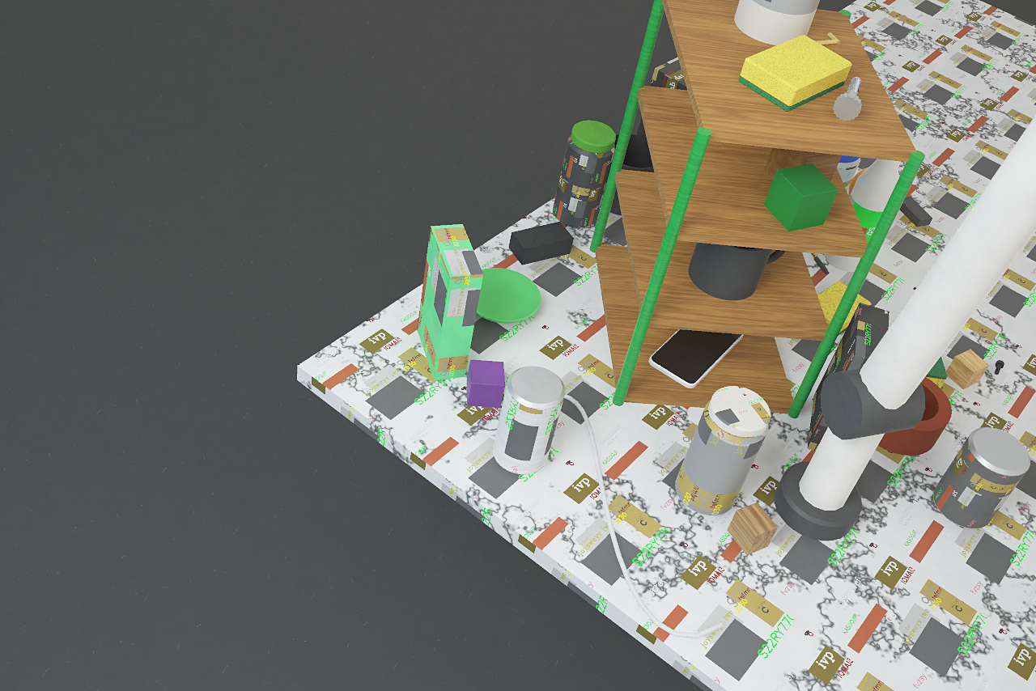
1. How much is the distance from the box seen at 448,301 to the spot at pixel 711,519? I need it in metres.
0.40
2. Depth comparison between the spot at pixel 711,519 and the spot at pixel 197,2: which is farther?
spot at pixel 197,2
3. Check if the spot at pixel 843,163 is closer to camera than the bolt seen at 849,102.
No.
